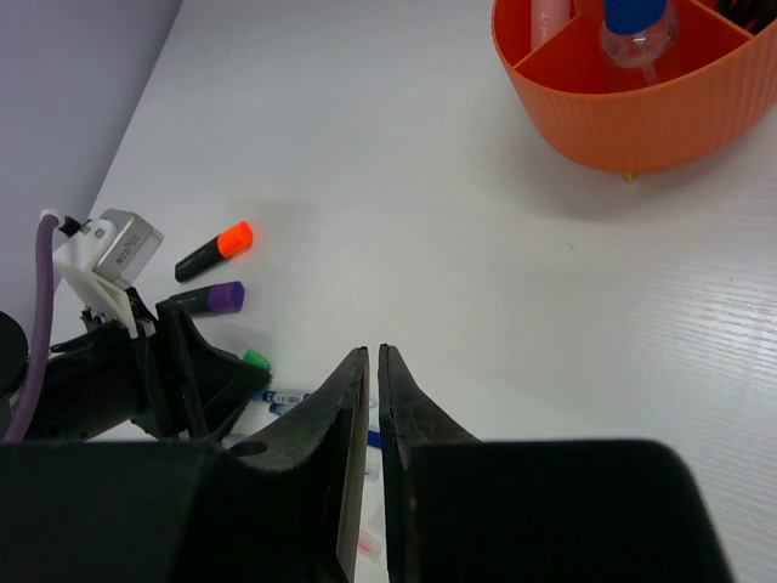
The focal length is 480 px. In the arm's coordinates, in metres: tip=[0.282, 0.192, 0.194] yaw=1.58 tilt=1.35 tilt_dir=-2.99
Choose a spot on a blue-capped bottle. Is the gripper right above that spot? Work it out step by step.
Blue-capped bottle: pixel (637, 30)
Spot straight below the gripper: (532, 430)
Error right in the image ≈ 0.099 m
Error up in the image ≈ 0.143 m
Image right, in the arm's axes = (cos(yaw), sin(yaw)) = (cos(1.58), sin(1.58)) = (-0.009, 1.000)
Image up, in the arm's axes = (-sin(yaw), cos(yaw)) = (-1.000, -0.009)
Move = error right * image right + error up * image up = 0.099 * (-0.009, 1.000) + 0.143 * (-1.000, -0.009) = (-0.144, 0.098) m
Goal = tip + move = (0.282, 0.192) + (-0.144, 0.098) = (0.138, 0.290) m
Distance to move = sqrt((-0.144)^2 + 0.098^2) = 0.174 m
Lined up (within 0.02 m)? 0.174 >= 0.02, so no
